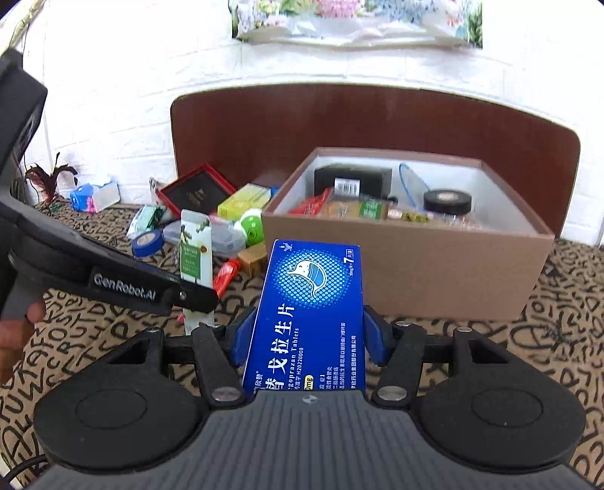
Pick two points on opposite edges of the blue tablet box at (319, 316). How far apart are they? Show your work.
Actual span ≈ 5.0 cm
Opposite edges: (256, 318), (362, 316)
Span in the image = √((362 - 256)² + (318 - 316)²) = 106 px
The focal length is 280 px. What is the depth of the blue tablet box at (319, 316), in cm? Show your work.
Depth = focal length · actual span / span in the image = 280 · 5.0 / 106 = 13.2 cm
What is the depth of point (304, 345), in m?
0.119
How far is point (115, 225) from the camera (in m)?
0.519
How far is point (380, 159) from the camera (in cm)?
46.7
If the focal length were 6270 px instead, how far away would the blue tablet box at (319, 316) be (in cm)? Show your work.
Depth = focal length · actual span / span in the image = 6270 · 5.0 / 106 = 295.8 cm
